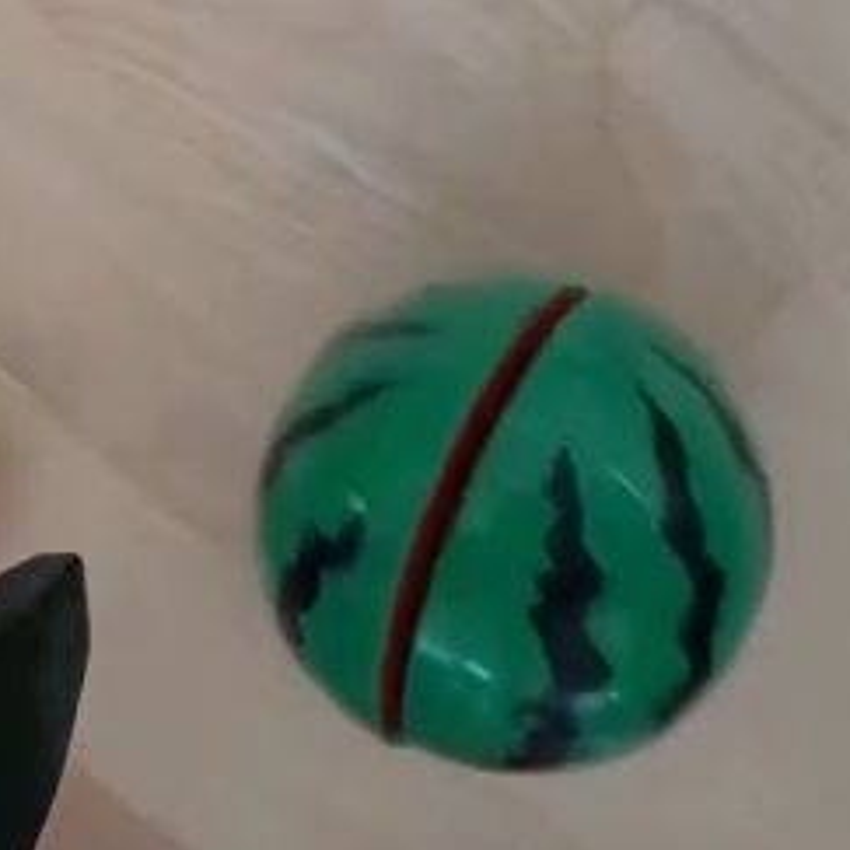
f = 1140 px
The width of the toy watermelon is 5.9 centimetres.
